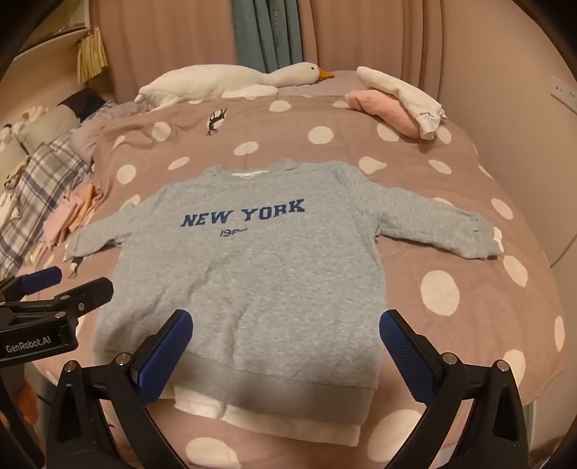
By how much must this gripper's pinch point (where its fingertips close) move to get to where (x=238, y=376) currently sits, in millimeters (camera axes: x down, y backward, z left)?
(94, -66, 52)

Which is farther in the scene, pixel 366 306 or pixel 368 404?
pixel 366 306

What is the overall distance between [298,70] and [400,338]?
1102 millimetres

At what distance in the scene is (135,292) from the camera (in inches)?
10.81

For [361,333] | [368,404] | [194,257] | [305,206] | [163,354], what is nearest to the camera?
[163,354]

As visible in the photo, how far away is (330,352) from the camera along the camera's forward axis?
20.5 cm

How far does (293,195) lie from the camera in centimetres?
38.4

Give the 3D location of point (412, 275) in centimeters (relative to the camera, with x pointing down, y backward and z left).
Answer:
(3.8, -26.7, -16.7)

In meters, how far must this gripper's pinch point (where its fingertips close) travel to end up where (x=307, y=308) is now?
0.13

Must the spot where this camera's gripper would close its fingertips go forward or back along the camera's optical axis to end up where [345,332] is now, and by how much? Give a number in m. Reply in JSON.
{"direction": "forward", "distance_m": 0.090}

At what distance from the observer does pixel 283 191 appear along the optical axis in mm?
398

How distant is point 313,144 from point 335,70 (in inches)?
36.81

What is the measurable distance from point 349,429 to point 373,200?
32.8 centimetres

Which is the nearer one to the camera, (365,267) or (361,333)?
(361,333)

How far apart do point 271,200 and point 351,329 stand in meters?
0.26

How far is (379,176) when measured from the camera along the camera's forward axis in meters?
0.41

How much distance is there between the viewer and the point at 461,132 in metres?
0.50

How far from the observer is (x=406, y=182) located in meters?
0.40

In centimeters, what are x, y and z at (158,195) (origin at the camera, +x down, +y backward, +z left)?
(-11.2, -41.6, 28.1)

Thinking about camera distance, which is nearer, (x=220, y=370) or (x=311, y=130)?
(x=220, y=370)

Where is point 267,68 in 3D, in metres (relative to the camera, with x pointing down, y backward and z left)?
(-1.057, -1.002, 0.123)

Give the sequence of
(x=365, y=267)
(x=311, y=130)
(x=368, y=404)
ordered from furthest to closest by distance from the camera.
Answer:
1. (x=311, y=130)
2. (x=365, y=267)
3. (x=368, y=404)

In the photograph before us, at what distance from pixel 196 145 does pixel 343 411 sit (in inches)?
27.53

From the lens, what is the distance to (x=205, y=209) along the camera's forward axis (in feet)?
1.29

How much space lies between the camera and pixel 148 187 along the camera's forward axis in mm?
491

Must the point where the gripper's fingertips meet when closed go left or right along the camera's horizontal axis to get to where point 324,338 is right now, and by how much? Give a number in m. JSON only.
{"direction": "right", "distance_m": 0.036}

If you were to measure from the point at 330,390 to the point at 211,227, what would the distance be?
299 mm
